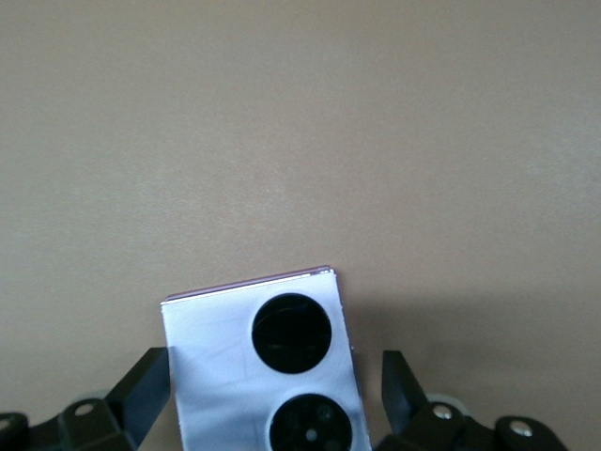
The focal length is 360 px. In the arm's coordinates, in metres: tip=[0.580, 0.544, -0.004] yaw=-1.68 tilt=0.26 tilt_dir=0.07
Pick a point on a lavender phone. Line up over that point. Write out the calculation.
Lavender phone: at (268, 352)
Where the gripper would land: (278, 359)
Error right in the picture ≈ -0.002 m
Error up in the picture ≈ 0.008 m
Picture right, in the arm's axes = (cos(yaw), sin(yaw)) = (cos(-1.68), sin(-1.68)) = (-0.109, -0.994)
Picture up, in the arm's axes = (-sin(yaw), cos(yaw)) = (0.994, -0.109)
Move = error right × picture right + error up × picture up = -0.002 × (-0.109, -0.994) + 0.008 × (0.994, -0.109) = (0.008, 0.001) m
Target = tip + move = (0.580, 0.544) + (0.008, 0.001) = (0.588, 0.545) m
Distance to move = √(0.008² + 0.001²) = 0.008 m
Already lined up (within 0.02 m)? 0.008 < 0.02, so yes
